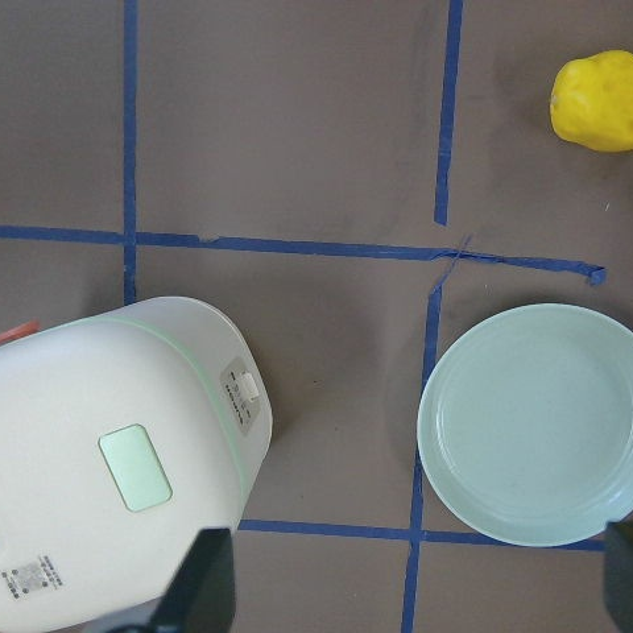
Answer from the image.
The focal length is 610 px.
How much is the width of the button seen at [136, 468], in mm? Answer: Somewhere near 27 mm.
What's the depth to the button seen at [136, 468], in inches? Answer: I'd estimate 12.6 in.
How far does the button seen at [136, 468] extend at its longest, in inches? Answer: It measures roughly 1.8 in.
